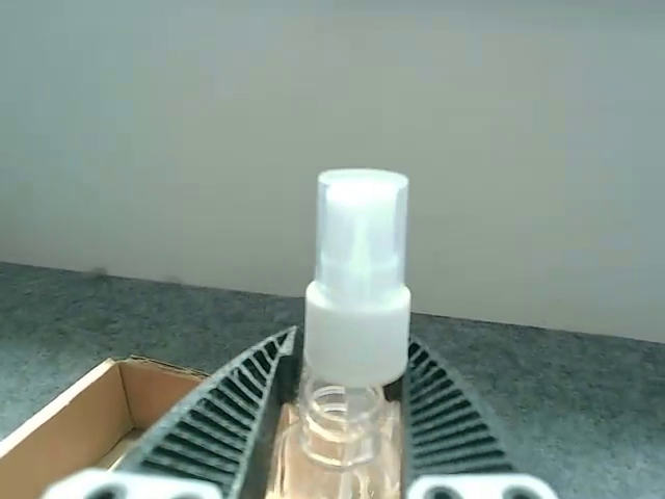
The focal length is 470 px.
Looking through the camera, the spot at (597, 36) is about 26.0 cm away.
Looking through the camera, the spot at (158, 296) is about 34.9 cm away.
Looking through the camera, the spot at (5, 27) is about 30.6 cm away.
